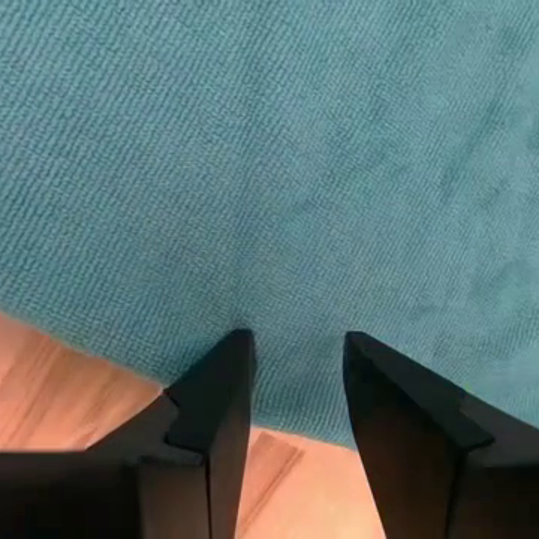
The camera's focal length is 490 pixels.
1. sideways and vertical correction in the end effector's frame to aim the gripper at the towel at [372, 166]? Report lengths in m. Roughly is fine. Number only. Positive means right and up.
0.02, 0.04
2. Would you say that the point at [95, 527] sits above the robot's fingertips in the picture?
no
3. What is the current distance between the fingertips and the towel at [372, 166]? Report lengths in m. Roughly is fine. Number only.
0.05
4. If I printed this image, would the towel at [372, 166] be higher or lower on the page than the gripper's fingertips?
higher
